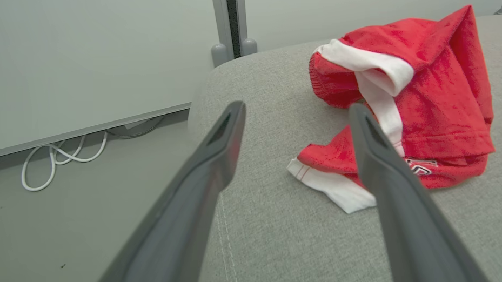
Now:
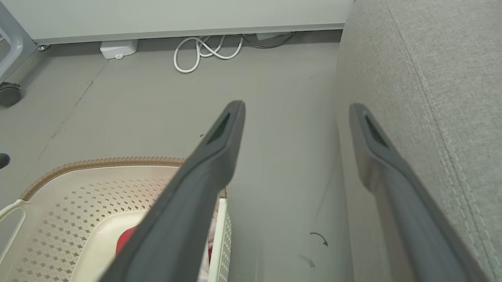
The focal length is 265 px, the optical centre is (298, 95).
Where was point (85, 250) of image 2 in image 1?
out of view
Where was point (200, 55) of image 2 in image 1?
[56, 163]
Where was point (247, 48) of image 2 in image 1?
[113, 142]
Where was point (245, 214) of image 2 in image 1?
out of view
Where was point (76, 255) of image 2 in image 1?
out of view
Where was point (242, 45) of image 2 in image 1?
[107, 140]
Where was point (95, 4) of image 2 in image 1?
out of view
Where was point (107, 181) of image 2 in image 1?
out of view
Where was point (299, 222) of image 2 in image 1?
out of view
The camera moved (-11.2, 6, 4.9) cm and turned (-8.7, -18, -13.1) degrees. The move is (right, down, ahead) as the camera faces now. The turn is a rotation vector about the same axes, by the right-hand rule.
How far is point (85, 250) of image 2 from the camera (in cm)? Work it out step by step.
Match in image 1: out of view, so can't triangulate
Estimated depth ≈ 41.8 cm
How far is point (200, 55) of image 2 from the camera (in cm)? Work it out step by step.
Match in image 1: (56, 163)
Lens distortion: too large to triangulate
Estimated depth ≈ 77.5 cm
